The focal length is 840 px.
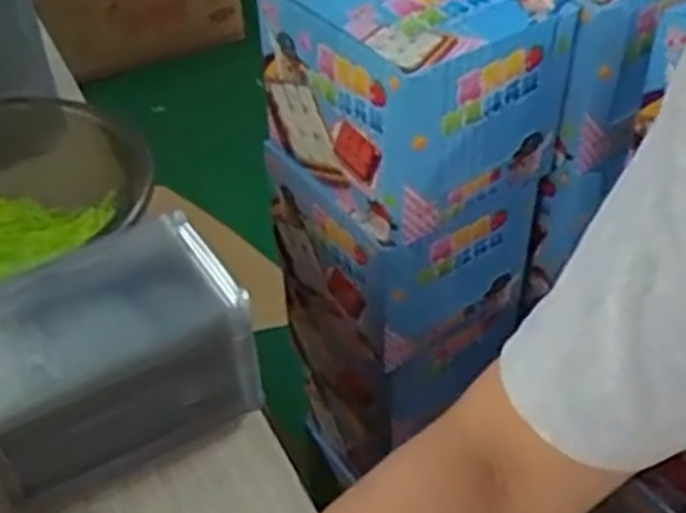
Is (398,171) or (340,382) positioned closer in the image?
(398,171)

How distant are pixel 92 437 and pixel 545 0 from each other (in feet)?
1.301

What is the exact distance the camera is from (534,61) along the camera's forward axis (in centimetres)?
55.9

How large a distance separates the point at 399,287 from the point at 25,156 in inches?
12.69

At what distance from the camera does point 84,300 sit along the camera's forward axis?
0.460 meters

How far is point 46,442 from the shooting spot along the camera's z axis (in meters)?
0.388

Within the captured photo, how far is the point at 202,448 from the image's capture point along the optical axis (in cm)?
45.1

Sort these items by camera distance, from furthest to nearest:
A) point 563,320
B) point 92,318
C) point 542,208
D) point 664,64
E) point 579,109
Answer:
point 542,208 > point 579,109 > point 664,64 > point 92,318 > point 563,320

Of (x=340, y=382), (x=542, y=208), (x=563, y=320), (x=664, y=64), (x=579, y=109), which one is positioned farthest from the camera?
(x=340, y=382)

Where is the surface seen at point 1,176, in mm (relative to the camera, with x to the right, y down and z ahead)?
(-278, -65, 678)

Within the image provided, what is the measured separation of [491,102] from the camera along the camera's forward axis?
553mm

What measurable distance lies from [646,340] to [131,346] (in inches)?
11.86

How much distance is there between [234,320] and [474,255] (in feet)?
0.926

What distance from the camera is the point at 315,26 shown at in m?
0.562

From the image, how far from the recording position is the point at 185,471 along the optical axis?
0.445 meters

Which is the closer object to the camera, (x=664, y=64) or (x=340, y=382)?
(x=664, y=64)

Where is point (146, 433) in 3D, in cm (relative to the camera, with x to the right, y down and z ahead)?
(-10.1, 9.1, 42.1)

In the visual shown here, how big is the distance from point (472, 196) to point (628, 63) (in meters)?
0.145

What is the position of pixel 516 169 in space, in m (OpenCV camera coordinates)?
(0.126, -0.063, 0.614)

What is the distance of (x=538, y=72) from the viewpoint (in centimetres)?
57.0

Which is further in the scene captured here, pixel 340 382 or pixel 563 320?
pixel 340 382

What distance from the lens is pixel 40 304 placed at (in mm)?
448

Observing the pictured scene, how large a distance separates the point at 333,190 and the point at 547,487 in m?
0.327
